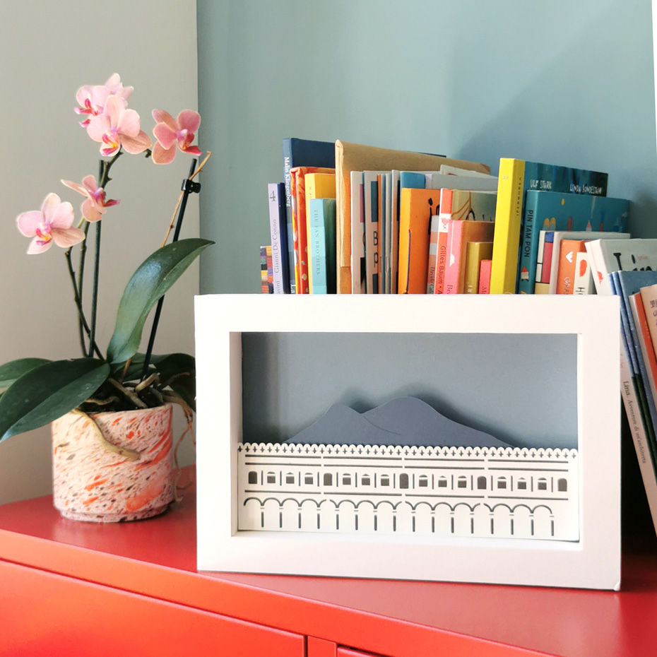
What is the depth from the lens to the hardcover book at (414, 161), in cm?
78.1
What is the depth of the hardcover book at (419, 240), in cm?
79.6
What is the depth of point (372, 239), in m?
0.791
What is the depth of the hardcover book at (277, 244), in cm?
85.9
